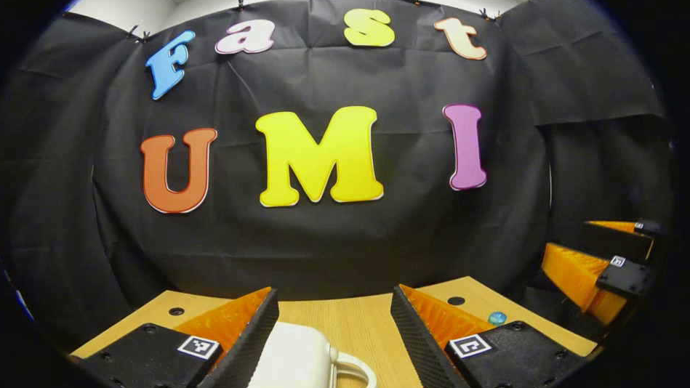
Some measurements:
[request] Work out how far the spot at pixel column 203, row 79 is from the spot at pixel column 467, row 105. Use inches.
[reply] 30.9 inches
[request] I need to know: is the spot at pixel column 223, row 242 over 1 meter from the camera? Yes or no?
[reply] No
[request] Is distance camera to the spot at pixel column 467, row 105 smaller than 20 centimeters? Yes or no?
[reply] No
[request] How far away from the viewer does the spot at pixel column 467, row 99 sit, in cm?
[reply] 55.7 centimeters
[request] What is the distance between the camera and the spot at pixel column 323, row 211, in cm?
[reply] 54.2 centimeters
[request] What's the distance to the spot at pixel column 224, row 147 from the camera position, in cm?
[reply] 52.6 centimeters
